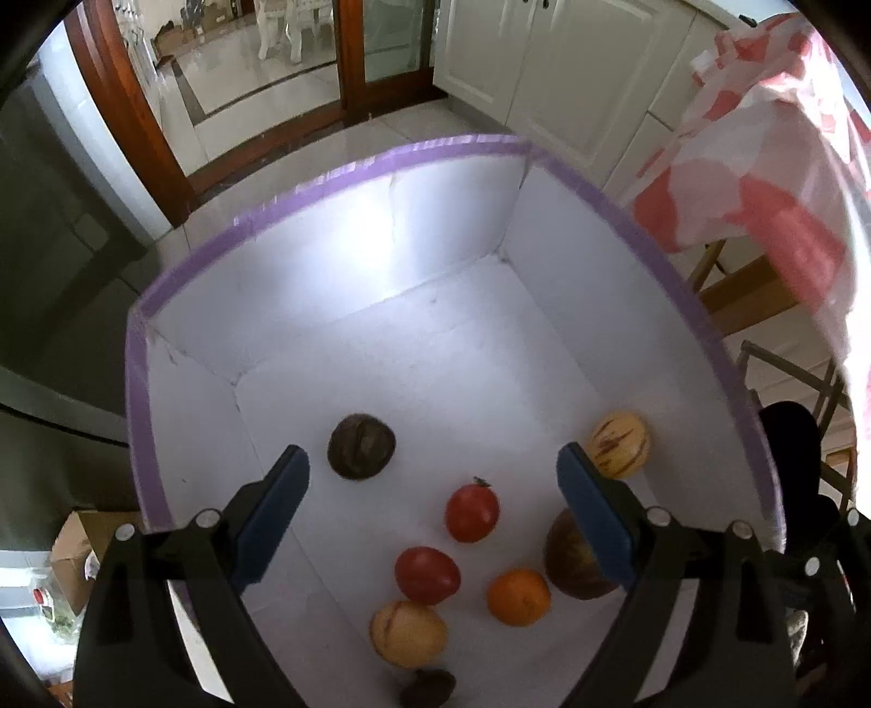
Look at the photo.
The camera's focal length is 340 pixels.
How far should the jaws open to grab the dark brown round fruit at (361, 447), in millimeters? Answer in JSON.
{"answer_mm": 36}
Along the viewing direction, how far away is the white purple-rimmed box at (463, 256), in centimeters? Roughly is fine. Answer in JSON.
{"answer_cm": 25}
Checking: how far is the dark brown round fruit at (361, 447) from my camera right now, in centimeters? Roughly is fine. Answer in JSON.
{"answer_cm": 18}
